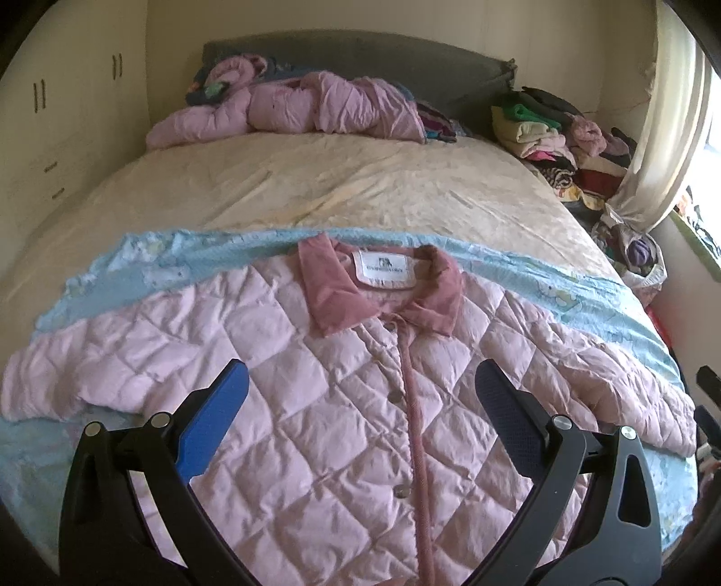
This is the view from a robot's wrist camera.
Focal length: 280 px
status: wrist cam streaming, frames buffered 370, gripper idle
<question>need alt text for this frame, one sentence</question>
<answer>A pink quilted jacket lies spread out on a bed in front of black gripper fingers, with piles of clothes and bedding behind it.</answer>
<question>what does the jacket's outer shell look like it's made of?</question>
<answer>It looks like a quilted, padded synthetic fabric.</answer>
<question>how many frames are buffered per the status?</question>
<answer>370 frames</answer>
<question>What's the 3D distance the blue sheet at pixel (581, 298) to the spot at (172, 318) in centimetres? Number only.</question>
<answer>68.2</answer>
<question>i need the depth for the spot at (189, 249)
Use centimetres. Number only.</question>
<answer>43.1</answer>
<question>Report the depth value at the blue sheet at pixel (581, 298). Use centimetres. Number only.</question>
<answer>41.7</answer>
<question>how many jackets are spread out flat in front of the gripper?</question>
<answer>There is one jacket spread out flat.</answer>
